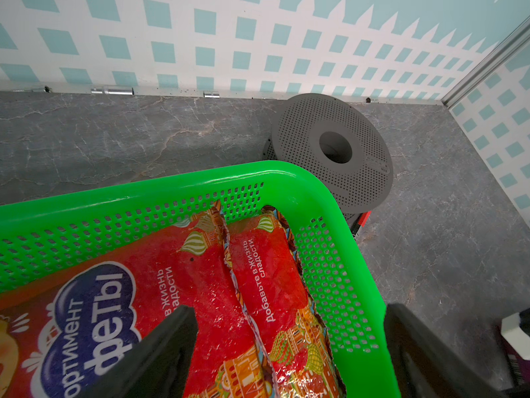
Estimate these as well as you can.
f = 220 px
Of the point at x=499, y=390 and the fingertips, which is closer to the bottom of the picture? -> The point at x=499, y=390 is nearer the bottom of the picture than the fingertips.
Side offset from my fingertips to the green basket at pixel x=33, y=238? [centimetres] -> Around 19.0 cm left.
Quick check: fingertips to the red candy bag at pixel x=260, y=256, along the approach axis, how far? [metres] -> About 0.121 m, forward only.
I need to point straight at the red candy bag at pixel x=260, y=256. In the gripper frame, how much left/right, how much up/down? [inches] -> You'd move 1.1 in left and 2.9 in down.
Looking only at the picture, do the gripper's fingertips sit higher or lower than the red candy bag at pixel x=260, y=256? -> In the picture, the gripper's fingertips appear lower than the red candy bag at pixel x=260, y=256.
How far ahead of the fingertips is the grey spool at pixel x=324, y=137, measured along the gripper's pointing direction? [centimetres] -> 27.7 cm more.
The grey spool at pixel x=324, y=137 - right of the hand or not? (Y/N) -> Y
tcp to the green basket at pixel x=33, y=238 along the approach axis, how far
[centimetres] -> Estimated 7.2 cm.
